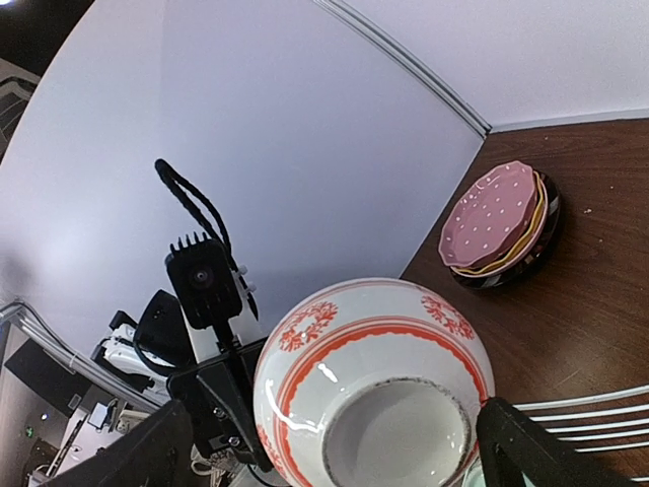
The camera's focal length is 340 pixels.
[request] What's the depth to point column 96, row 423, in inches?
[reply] 120.5
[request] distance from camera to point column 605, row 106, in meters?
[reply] 0.409
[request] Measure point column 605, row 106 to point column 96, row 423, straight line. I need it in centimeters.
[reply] 482.4
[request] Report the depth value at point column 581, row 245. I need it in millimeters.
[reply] 360
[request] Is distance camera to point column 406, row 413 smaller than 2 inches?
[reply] no
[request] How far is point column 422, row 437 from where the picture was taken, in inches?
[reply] 3.8
